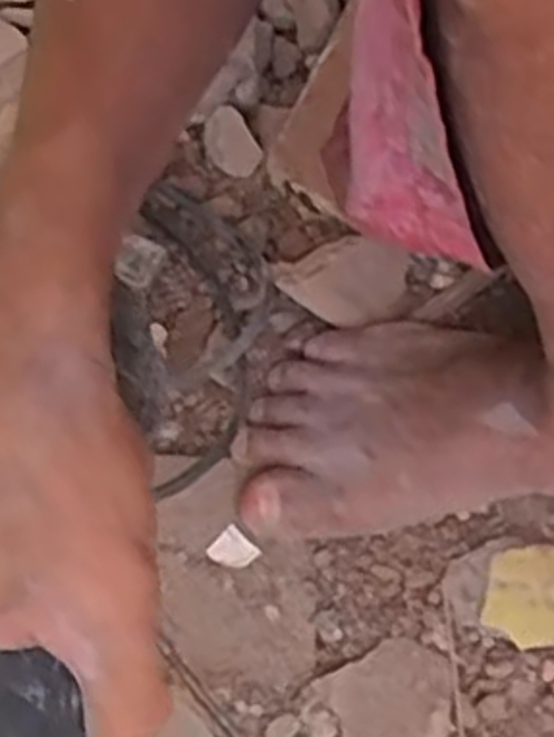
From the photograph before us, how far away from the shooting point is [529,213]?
0.297m

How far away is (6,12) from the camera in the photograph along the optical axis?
58.0 cm

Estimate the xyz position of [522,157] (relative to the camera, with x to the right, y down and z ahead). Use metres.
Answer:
(0.060, -0.052, 0.273)

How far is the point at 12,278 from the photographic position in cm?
26.0

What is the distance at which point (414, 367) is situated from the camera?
1.716ft

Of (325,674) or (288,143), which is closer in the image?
(325,674)

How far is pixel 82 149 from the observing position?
0.270m

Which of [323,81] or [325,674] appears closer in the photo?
[325,674]

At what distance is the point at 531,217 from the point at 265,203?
0.288m

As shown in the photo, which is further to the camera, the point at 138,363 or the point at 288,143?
the point at 288,143

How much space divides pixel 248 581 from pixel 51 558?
26.7 centimetres

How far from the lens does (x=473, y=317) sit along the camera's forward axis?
55.5 cm

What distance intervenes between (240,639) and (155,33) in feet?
0.954

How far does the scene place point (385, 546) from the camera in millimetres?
519

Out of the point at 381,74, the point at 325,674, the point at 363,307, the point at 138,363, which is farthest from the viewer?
the point at 363,307

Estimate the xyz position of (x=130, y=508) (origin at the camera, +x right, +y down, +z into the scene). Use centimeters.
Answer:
(-3.4, 3.1, 26.0)

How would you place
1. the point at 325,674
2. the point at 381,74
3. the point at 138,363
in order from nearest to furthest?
the point at 381,74, the point at 138,363, the point at 325,674

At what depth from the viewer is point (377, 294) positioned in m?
0.556

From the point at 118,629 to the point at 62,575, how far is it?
1.8 centimetres

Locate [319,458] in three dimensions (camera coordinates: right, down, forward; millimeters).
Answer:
(18, 39, 513)

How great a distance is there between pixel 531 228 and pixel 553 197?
20 mm

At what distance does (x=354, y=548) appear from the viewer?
20.38 inches

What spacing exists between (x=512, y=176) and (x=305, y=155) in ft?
0.966
